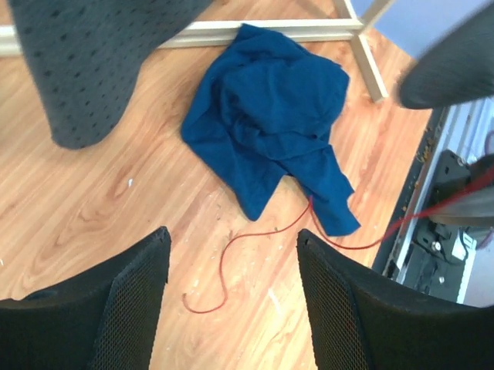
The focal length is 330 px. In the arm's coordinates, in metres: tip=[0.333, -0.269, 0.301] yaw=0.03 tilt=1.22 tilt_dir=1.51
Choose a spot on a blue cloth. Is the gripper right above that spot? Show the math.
Blue cloth: pixel (266, 107)
Spot straight below the gripper: (176, 275)
Gap right in the picture ≈ 0.100 m
Gap up in the picture ≈ 0.221 m
Picture right, in the arm's axes = (cos(yaw), sin(yaw)) = (cos(0.03), sin(0.03)) = (1.000, 0.030)
Picture up, in the arm's axes = (-sin(yaw), cos(yaw)) = (-0.030, 1.000)
Move = gap right × picture right + gap up × picture up = 0.100 × (1.000, 0.030) + 0.221 × (-0.030, 1.000) = (0.093, 0.224) m
Target = tip + move = (0.333, -0.269) + (0.093, 0.224) = (0.426, -0.045) m
Distance to move = √(0.093² + 0.224²) = 0.243 m
Lined up (within 0.02 m)? 0.243 ≥ 0.02, so no
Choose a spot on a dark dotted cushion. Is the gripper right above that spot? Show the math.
Dark dotted cushion: pixel (89, 38)
Spot straight below the gripper: (176, 275)
Gap right in the picture ≈ -0.098 m
Gap up in the picture ≈ 0.163 m
Picture right, in the arm's axes = (cos(yaw), sin(yaw)) = (cos(0.03), sin(0.03)) = (1.000, 0.030)
Picture up, in the arm's axes = (-sin(yaw), cos(yaw)) = (-0.030, 1.000)
Move = gap right × picture right + gap up × picture up = -0.098 × (1.000, 0.030) + 0.163 × (-0.030, 1.000) = (-0.103, 0.160) m
Target = tip + move = (0.333, -0.269) + (-0.103, 0.160) = (0.230, -0.109) m
Distance to move = √((-0.103)² + 0.160²) = 0.190 m
Lined up (within 0.02 m)? 0.190 ≥ 0.02, so no
